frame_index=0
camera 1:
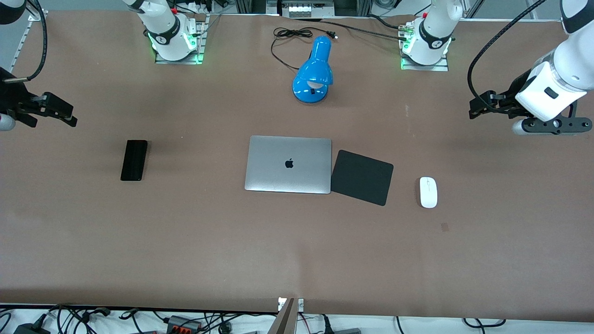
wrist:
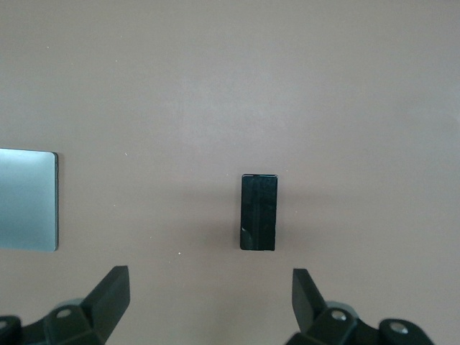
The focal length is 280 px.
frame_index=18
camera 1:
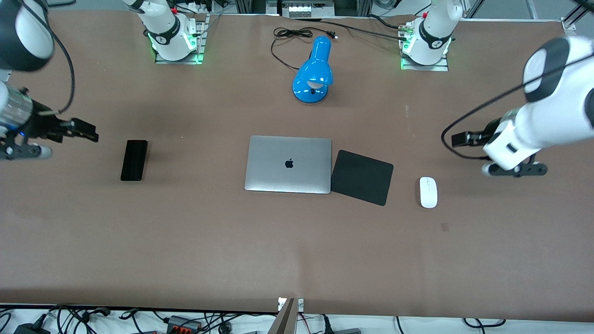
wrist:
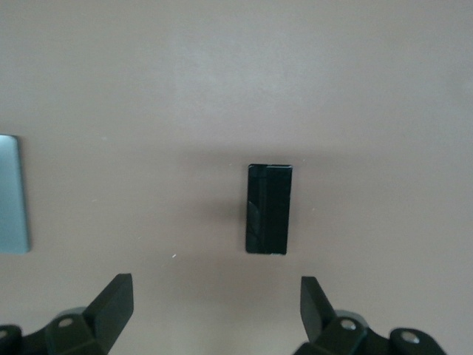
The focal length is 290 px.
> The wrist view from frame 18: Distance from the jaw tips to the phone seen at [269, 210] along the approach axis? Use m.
0.309 meters or so.
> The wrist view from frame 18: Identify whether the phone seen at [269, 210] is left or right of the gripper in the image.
My answer: right.
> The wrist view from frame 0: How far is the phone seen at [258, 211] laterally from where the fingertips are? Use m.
Maybe 0.068 meters right.
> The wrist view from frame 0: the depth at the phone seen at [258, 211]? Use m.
About 0.559 meters.
